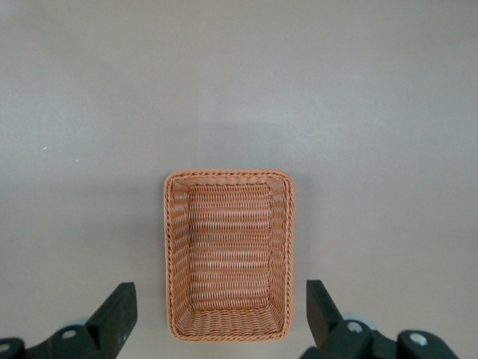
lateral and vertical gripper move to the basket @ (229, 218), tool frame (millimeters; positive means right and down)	-8, 69
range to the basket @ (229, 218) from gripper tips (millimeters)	434
